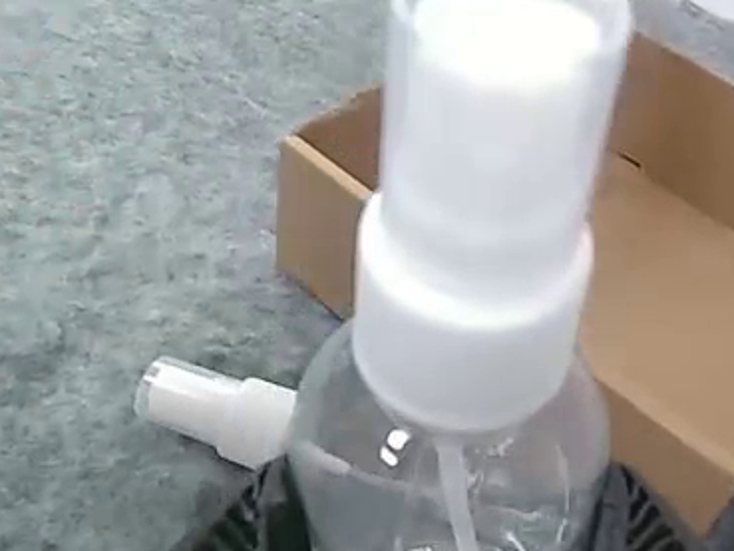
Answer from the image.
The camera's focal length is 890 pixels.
the point at column 74, row 281 depth estimate (cm):
28.4
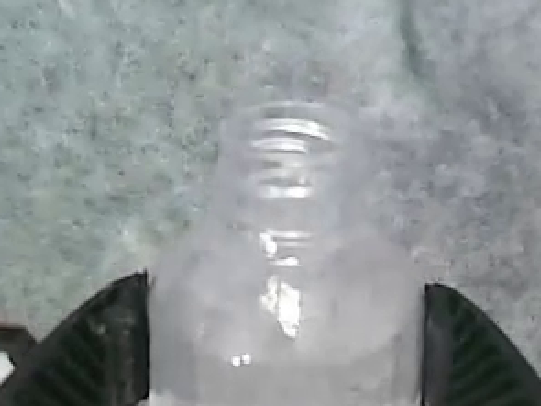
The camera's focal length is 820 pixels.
the point at column 466, row 81 depth estimate (cm):
17.9
